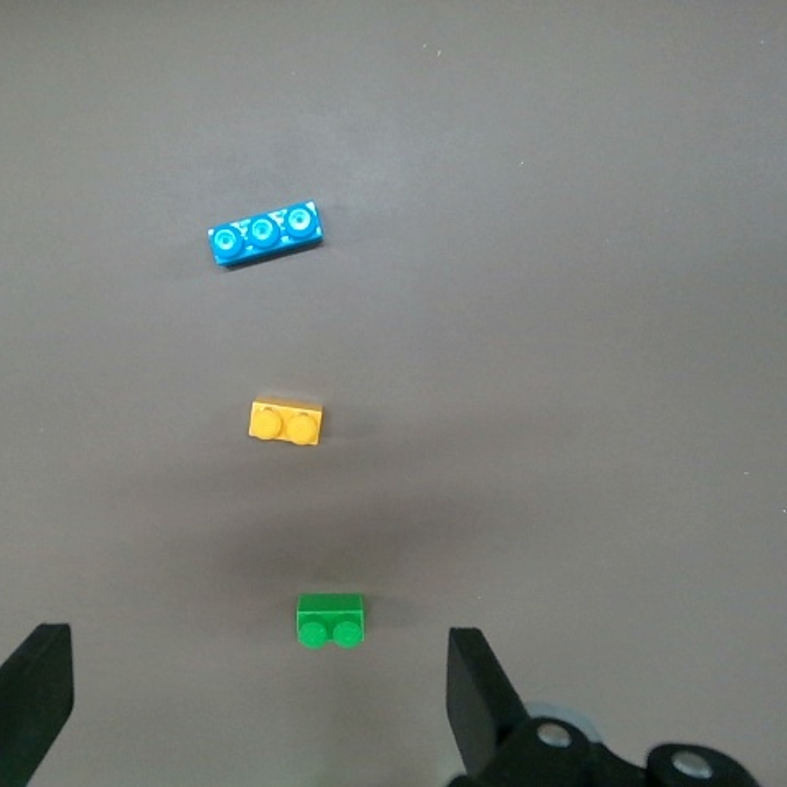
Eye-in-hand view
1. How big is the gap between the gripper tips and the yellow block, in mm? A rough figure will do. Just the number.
401
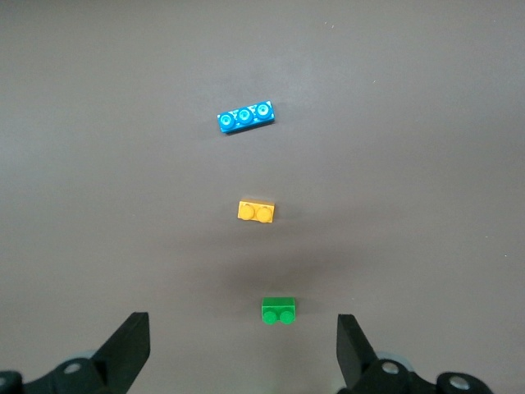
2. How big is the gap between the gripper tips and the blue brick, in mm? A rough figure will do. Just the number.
421
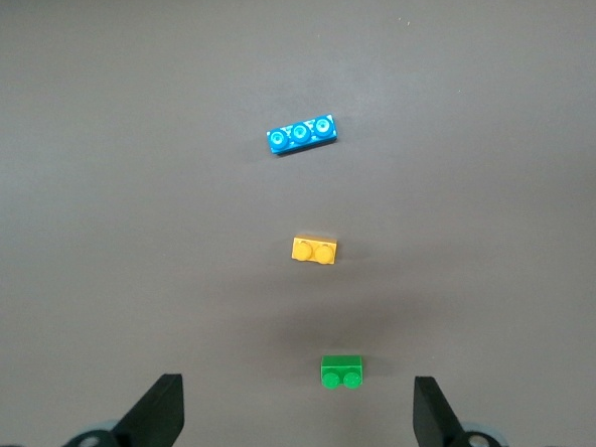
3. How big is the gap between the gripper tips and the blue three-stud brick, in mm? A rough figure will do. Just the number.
420
